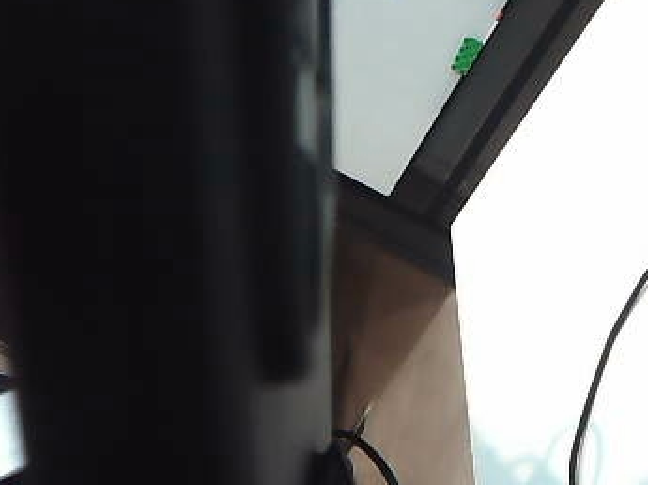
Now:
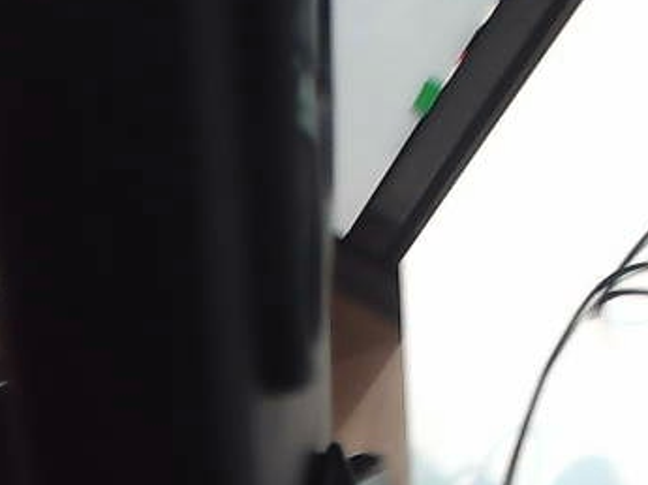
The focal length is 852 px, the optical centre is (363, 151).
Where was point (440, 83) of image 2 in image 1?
[481, 38]
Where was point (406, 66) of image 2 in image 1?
[444, 24]
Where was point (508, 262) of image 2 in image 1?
[563, 231]
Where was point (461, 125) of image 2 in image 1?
[501, 82]
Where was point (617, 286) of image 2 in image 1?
out of view
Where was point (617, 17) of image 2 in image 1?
out of view
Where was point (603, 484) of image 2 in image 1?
out of view
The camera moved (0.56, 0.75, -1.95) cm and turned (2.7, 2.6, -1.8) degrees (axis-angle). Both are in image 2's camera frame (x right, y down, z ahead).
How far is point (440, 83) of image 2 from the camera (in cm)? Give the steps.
Same point in image 1: (481, 38)
Lens distortion: small
Corrected for the turn = (481, 38) rotated by (-2.7, -2.6, 1.8) degrees = (444, 82)
Shift in x = 444 − 440 = 4 px, too small to triangulate
Depth by eye ≈ 246.0 cm
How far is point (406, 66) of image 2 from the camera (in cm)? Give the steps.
Same point in image 1: (444, 24)
Lens distortion: small
Corrected for the turn = (444, 24) rotated by (-2.7, -2.6, 1.8) degrees = (408, 67)
Shift in x = 408 − 406 = 2 px, too small to triangulate
Depth by eye ≈ 243.9 cm
